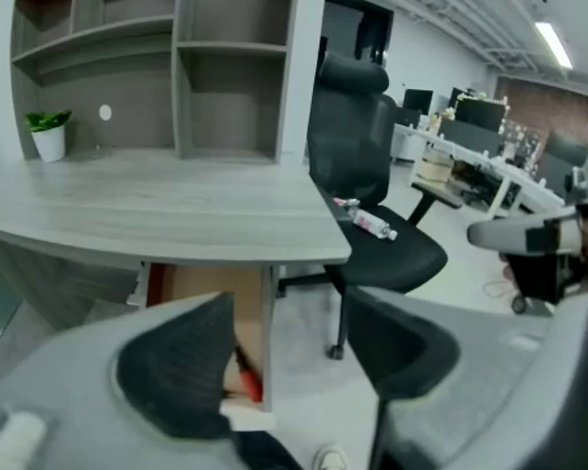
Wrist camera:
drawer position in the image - x=249, y=314
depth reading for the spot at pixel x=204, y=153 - 0.476 m
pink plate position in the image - not in this picture
